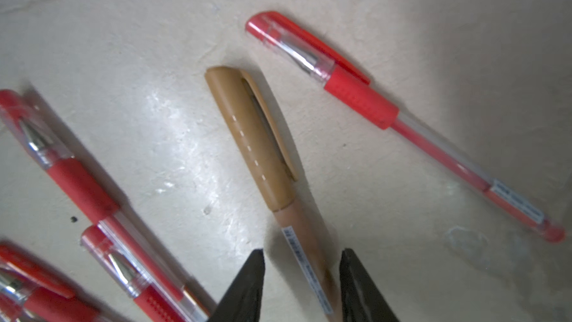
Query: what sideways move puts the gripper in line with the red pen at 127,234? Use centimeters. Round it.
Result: Roughly 8 centimeters left for the red pen at 127,234.
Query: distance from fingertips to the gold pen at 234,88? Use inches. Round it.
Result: My estimate: 3 inches.
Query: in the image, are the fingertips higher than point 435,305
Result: Yes.
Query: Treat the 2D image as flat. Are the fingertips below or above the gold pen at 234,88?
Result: The fingertips appear below the gold pen at 234,88 in the 2D image.
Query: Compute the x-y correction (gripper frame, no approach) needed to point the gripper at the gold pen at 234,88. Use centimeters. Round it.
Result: To line the gripper up with the gold pen at 234,88 in its own frame, it should move 3 centimeters left and 7 centimeters up.
